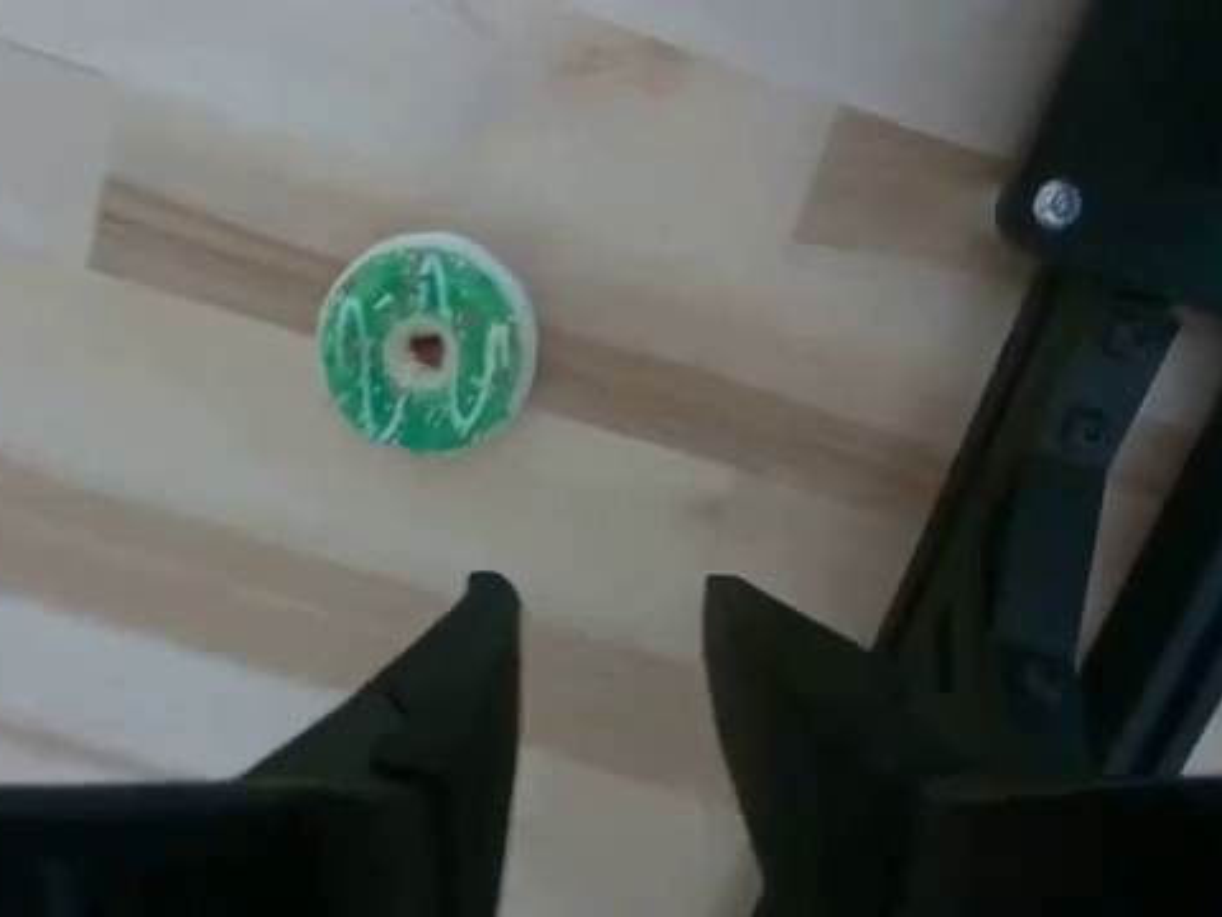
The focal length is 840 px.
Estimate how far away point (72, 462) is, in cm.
19.9
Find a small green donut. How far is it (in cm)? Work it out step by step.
Position in the image: (426, 332)
Endpoints: (427, 235), (427, 452)
Size in the image = 452 − 235 = 217 px
Physical size ≈ 4.7 cm
Distance from the camera = focal length × physical size / size in the image = 840 × 4.7 / 217 = 18.2 cm
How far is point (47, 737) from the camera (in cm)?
21.7
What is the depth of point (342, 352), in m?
0.181
